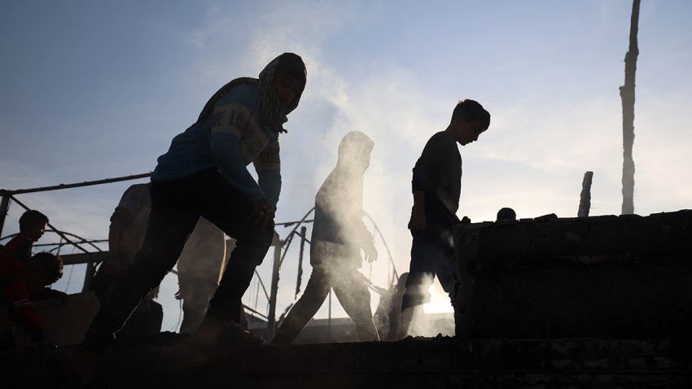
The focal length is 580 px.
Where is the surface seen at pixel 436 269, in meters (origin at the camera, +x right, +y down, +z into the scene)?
(0.79, 0.65, 5.04)

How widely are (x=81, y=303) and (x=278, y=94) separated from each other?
12.6 ft

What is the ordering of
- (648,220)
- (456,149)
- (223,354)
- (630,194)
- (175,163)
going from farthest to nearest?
(630,194), (456,149), (175,163), (223,354), (648,220)

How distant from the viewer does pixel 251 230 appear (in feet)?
10.7

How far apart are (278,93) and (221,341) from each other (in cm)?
151

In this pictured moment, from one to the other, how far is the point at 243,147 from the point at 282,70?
0.53 m

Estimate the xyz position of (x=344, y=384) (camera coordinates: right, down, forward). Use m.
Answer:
(-0.01, 0.81, 2.49)

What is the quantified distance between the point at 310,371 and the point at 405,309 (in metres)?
2.48

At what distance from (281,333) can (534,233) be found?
3.07 meters

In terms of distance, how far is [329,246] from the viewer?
18.2ft

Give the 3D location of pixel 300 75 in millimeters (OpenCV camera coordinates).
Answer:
(-281, -742, 3609)

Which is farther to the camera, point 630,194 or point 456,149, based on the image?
point 630,194

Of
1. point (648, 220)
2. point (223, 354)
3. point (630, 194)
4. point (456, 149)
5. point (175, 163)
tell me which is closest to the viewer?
point (648, 220)

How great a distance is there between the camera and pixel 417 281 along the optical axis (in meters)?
5.02

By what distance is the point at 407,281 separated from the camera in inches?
199

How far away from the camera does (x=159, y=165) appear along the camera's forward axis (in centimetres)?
339

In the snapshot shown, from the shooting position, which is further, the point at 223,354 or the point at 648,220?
the point at 223,354

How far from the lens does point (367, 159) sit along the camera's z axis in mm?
6020

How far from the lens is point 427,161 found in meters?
5.33

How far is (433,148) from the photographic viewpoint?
5379 mm

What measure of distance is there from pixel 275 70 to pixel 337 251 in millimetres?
2434

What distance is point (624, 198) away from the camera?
13227 mm

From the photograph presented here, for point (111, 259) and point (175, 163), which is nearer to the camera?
point (175, 163)
